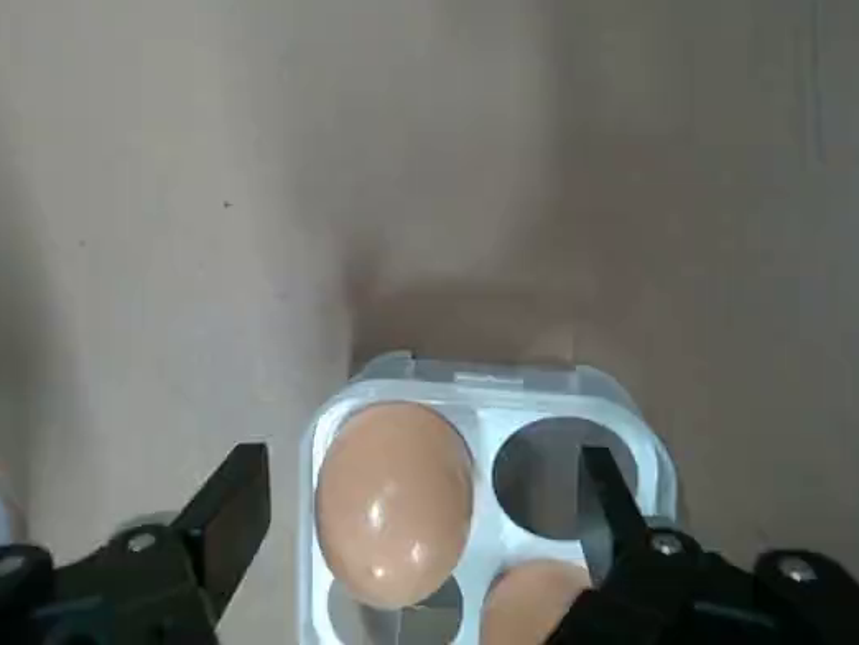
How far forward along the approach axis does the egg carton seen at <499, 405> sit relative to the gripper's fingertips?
1.6 centimeters
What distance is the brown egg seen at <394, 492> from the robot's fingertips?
1.0 centimeters
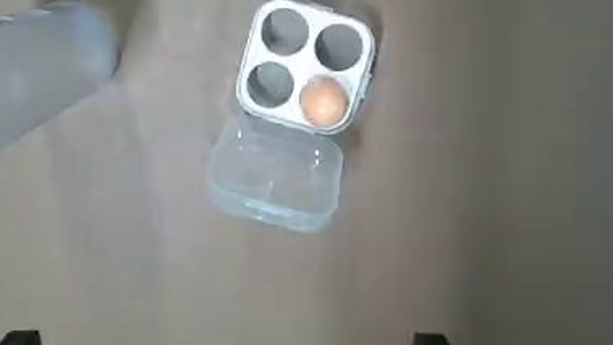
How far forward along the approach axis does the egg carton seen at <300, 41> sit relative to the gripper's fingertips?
39.4 centimeters
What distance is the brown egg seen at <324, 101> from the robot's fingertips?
37.1 centimeters
